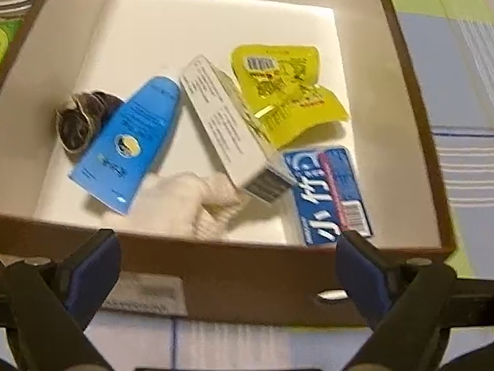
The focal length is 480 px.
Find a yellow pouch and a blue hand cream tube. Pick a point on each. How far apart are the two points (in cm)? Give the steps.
Yellow pouch: at (282, 94), depth ≈ 37.4 cm
Blue hand cream tube: at (113, 167), depth ≈ 30.7 cm
Offset across the image ≈ 12.7 cm
Depth offset = 37.4 - 30.7 = 6.7 cm
Distance = √(offset across the image² + depth offset²) = √(12.7² + 6.7²) = 14.4 cm
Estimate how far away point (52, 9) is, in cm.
31.1
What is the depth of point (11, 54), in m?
0.257
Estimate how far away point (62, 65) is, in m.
0.347
